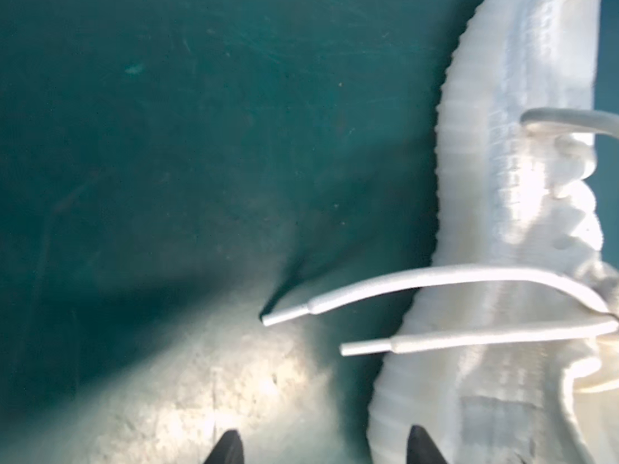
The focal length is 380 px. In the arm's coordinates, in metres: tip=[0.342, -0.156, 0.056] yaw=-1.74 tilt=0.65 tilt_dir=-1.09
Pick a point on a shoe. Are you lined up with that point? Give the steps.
Shoe: pixel (515, 369)
Where the gripper would land if lowered straight down: (250, 364)
Error right in the image ~ 0.077 m
Error up in the image ~ -0.001 m
Image right, in the arm's axes = (cos(yaw), sin(yaw)) = (cos(-1.74), sin(-1.74)) = (-0.168, -0.986)
Image up, in the arm's axes = (-sin(yaw), cos(yaw)) = (0.986, -0.168)
Move = error right * image right + error up * image up = 0.077 * (-0.168, -0.986) + (-0.001) * (0.986, -0.168) = (-0.014, -0.076) m
Goal = tip + move = (0.342, -0.156) + (-0.014, -0.076) = (0.328, -0.232) m
Length of the move = sqrt((-0.014)**2 + (-0.076)**2) = 0.077 m
Lined up (within 0.02 m)? 0.077 >= 0.02, so no
